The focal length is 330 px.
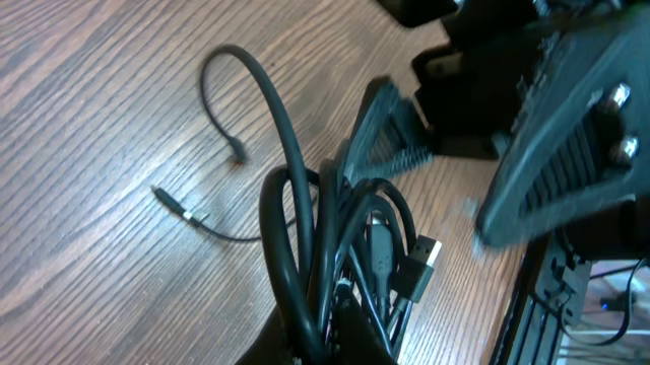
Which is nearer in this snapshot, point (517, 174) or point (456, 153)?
point (517, 174)

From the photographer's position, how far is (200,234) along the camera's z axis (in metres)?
0.26

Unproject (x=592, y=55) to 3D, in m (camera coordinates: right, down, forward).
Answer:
(0.083, -0.040, 0.101)

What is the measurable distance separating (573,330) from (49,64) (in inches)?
21.38

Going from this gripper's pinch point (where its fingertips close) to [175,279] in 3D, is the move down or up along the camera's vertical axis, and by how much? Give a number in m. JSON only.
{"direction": "down", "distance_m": 0.038}

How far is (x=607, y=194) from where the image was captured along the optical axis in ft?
0.39

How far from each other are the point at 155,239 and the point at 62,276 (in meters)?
0.06

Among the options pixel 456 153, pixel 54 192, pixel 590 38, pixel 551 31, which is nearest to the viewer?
pixel 590 38

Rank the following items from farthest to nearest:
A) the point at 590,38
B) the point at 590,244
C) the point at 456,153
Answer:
the point at 590,244, the point at 456,153, the point at 590,38

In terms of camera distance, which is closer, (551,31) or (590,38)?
(590,38)

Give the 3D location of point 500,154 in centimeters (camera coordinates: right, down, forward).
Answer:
(9.6, -1.6, 18.1)

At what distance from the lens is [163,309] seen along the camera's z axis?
23.6 centimetres

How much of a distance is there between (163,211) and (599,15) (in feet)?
0.88

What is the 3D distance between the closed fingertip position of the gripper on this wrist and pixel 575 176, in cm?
9.8

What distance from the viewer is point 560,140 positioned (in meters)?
0.11

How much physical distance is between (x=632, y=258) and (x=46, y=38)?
1.798 feet

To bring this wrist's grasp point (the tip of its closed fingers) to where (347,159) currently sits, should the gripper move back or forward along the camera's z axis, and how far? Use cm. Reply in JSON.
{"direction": "forward", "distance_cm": 9.8}

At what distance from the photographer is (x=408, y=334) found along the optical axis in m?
0.30

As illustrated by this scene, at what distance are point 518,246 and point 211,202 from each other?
338mm

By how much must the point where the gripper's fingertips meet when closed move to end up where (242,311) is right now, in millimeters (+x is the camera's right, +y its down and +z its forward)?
(-64, 66, 160)

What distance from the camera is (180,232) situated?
0.25 m

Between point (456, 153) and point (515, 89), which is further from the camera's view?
point (456, 153)

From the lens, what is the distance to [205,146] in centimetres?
27.5

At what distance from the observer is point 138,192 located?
24.8 centimetres

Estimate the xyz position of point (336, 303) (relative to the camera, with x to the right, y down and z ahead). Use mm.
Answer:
(3, 29, 80)

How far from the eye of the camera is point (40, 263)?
8.52 inches

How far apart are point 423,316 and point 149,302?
235 millimetres
